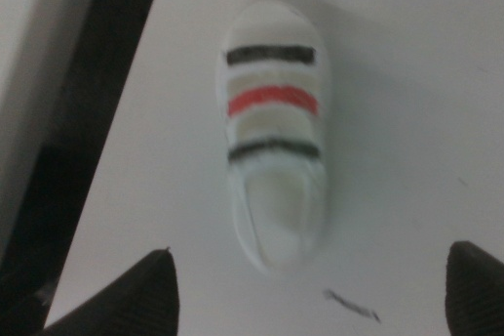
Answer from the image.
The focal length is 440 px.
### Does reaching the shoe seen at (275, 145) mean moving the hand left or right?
left

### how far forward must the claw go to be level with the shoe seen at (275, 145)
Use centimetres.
8.0 centimetres

